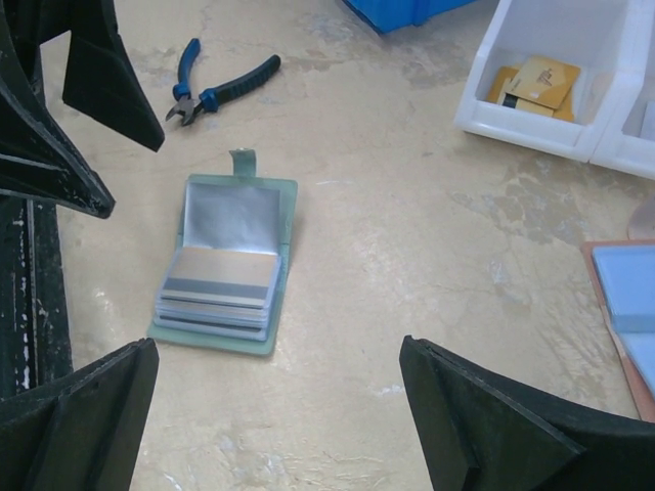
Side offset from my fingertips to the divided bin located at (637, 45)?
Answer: right by 12.3 inches
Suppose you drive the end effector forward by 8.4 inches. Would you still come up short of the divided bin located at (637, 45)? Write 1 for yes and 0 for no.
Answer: 1
